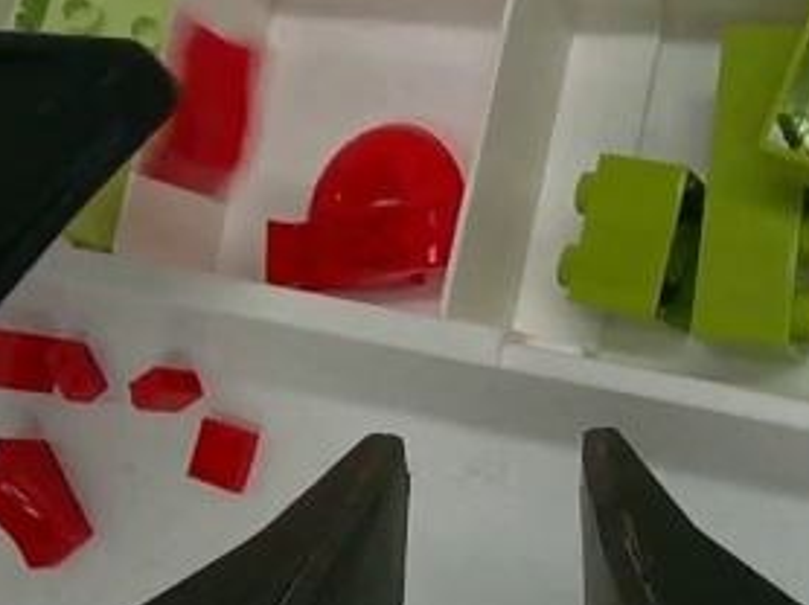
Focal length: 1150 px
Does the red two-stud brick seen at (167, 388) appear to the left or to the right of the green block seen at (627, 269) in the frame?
Left.
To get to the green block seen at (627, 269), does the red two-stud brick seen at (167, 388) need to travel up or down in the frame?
Up.
